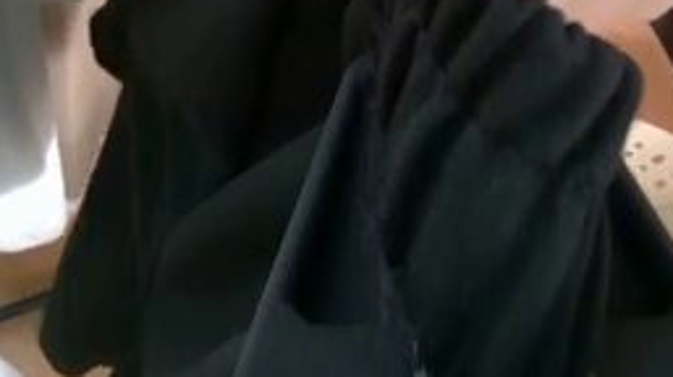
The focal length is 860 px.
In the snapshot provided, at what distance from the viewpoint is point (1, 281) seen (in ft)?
3.752

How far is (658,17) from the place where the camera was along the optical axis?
1.633 m

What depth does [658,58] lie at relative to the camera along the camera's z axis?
5.378ft

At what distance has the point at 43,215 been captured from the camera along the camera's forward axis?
846 mm

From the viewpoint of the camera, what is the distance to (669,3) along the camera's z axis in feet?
5.165

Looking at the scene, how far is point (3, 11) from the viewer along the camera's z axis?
48.8 centimetres
